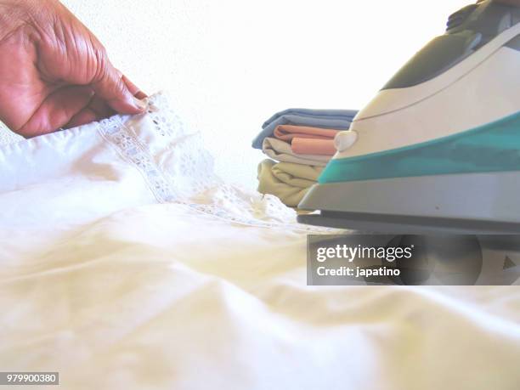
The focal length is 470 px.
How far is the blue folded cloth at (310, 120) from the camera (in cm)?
43.3
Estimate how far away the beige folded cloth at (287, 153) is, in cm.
43.4
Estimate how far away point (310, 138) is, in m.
0.42
